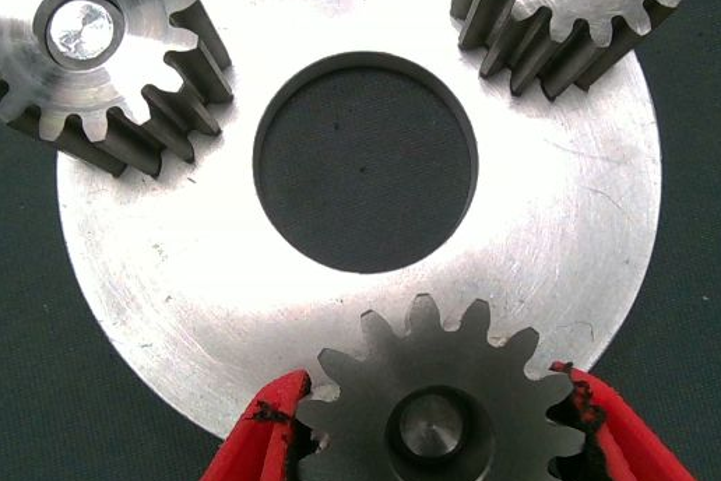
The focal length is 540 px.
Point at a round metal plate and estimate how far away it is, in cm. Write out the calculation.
Pixel: (201, 295)
Opposite edges: (60, 204), (648, 97)
Apparent size = √((648 - 60)² + (204 - 97)²) = 598 px
Physical size ≈ 13.4 cm
Distance = focal length · physical size / apparent size = 540 · 13.4 / 598 = 12.1 cm
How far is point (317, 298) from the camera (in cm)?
11.7
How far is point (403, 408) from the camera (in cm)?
8.4
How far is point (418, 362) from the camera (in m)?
0.078
